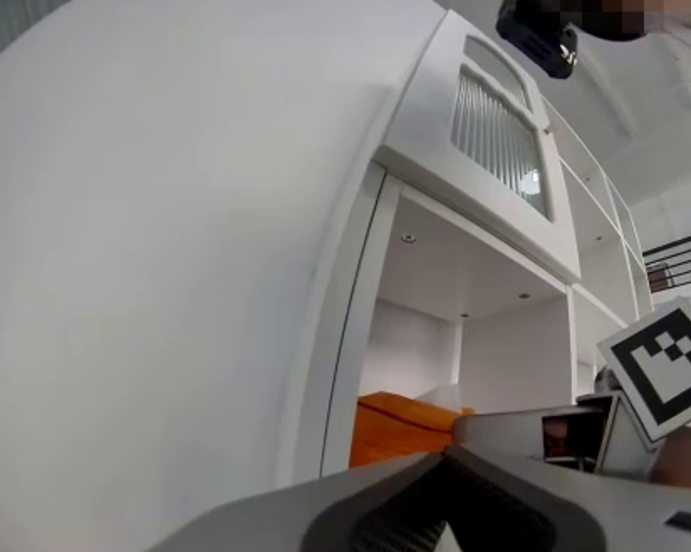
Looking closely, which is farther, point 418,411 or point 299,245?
point 299,245

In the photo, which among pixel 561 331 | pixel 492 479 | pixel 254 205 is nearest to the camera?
pixel 492 479

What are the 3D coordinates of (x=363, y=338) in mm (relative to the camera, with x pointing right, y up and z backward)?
(10, -37, -150)

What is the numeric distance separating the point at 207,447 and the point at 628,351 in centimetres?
40.1

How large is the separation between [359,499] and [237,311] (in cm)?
29.8

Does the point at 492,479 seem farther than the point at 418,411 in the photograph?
No

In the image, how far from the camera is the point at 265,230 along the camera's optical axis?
36.2 cm

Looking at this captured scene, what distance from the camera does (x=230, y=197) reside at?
0.362 metres

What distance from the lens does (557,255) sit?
22.6 centimetres

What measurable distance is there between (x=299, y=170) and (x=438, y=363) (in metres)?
0.394

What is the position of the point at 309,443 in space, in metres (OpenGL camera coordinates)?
(-0.024, -0.087, -0.121)

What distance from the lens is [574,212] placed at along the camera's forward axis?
45.3 centimetres

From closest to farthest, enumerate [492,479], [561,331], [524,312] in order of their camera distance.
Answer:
[492,479] < [561,331] < [524,312]

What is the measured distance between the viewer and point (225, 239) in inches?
13.55

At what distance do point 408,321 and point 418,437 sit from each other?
0.842 ft

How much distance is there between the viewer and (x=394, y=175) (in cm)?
20.1

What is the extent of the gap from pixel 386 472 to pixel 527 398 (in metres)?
0.288

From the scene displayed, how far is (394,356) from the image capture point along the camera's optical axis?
0.391 meters

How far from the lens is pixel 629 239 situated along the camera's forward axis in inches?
22.05

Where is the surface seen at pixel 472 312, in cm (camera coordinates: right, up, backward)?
(20.3, -5.6, -37.0)

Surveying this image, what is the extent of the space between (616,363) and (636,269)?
89.3cm

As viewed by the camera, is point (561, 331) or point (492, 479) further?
point (561, 331)

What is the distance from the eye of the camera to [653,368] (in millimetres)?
58
